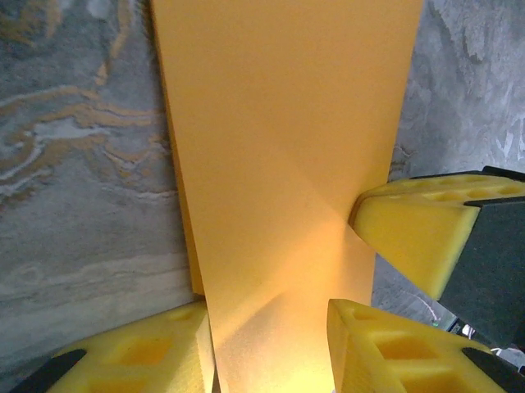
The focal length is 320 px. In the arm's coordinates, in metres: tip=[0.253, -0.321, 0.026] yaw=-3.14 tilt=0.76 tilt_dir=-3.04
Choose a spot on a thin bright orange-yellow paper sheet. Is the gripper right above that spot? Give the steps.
Thin bright orange-yellow paper sheet: at (285, 90)
Where the gripper would land: (247, 300)
Gap right in the image ≈ 0.015 m
Gap up in the image ≈ 0.062 m
Image right, in the arm's axes = (cos(yaw), sin(yaw)) = (cos(-3.14), sin(-3.14)) = (-1.000, -0.002)
Image up, in the arm's axes = (-sin(yaw), cos(yaw)) = (0.002, -1.000)
Move = gap right * image right + gap up * image up = 0.015 * (-1.000, -0.002) + 0.062 * (0.002, -1.000) = (-0.015, -0.062) m
Goal = tip + move = (0.253, -0.321) + (-0.015, -0.062) = (0.238, -0.383) m
Length of the move = sqrt((-0.015)^2 + (-0.062)^2) = 0.064 m
Lined up (within 0.02 m)? 0.064 >= 0.02, so no
